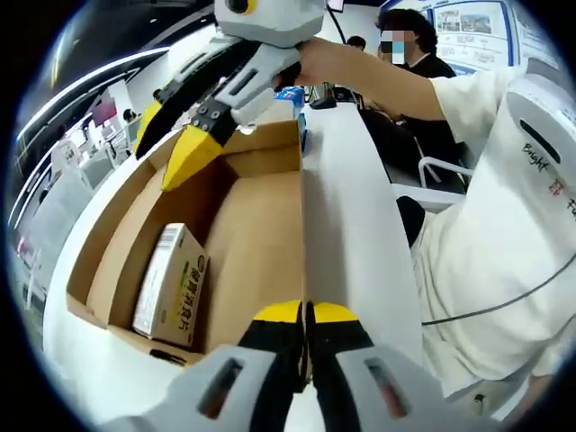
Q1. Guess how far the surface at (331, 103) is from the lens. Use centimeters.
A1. 57.7 centimeters

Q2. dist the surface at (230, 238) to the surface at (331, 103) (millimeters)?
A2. 588 millimeters

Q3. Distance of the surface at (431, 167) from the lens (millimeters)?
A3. 647 millimeters

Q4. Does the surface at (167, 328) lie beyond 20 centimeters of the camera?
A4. No

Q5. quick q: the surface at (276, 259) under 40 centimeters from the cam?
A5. Yes

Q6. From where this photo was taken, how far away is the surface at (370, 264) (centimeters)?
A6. 19.2 centimeters

